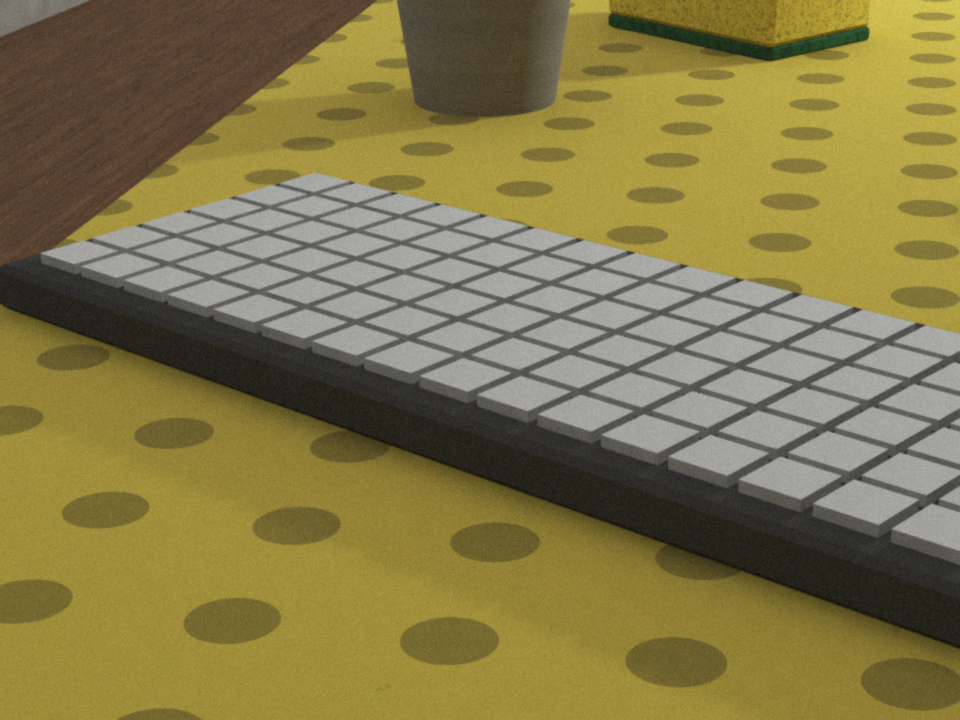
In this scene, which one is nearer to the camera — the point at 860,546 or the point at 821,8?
the point at 860,546

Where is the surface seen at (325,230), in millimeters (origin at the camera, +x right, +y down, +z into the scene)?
(-46, -39, 617)

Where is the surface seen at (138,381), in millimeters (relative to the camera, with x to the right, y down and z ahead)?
(-91, 6, 550)

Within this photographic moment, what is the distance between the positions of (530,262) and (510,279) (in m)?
0.02

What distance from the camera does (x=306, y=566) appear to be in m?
0.45

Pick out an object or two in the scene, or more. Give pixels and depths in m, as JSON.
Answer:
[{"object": "keyboard", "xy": [559, 376], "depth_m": 0.503}]

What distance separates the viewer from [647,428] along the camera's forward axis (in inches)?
18.58

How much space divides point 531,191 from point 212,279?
0.17 meters

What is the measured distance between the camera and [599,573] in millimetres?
441

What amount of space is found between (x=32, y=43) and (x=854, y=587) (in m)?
4.42

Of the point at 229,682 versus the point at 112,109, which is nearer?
the point at 229,682

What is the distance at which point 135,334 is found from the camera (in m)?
0.56

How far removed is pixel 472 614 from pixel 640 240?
258 mm

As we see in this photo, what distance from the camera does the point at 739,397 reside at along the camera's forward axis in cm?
48.9

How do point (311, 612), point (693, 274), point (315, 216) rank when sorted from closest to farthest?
point (311, 612) → point (693, 274) → point (315, 216)

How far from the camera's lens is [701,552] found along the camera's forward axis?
44.5 cm

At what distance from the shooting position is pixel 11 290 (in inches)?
23.54

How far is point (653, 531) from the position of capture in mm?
453
